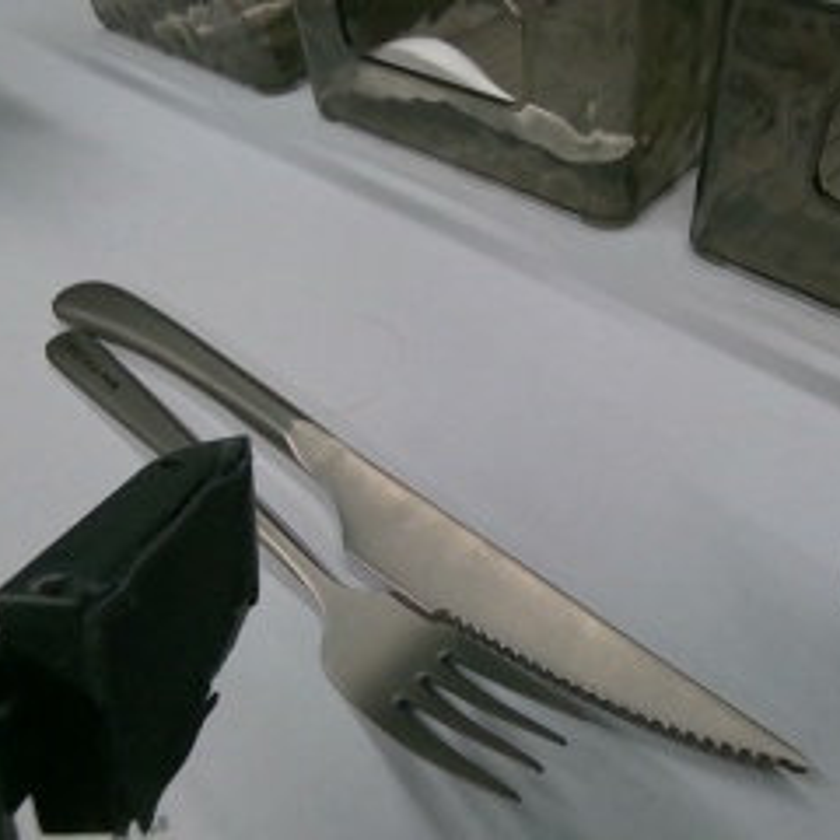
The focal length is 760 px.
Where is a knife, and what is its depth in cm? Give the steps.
Pixel: (414, 547)
Opposite edges: (393, 589), (444, 514)
Size in pixels = sqrt((444 - 393)^2 + (589 - 514)^2) = 91 px
Physical size ≈ 2.0 cm
Distance = focal length * physical size / size in pixels = 760 * 2.0 / 91 = 16.7 cm
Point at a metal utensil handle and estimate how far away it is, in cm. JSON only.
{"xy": [96, 306], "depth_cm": 22.7}
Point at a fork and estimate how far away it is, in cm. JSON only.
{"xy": [400, 656], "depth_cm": 14.9}
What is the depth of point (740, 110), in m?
0.19
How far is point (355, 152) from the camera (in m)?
0.29
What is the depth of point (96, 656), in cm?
6.0
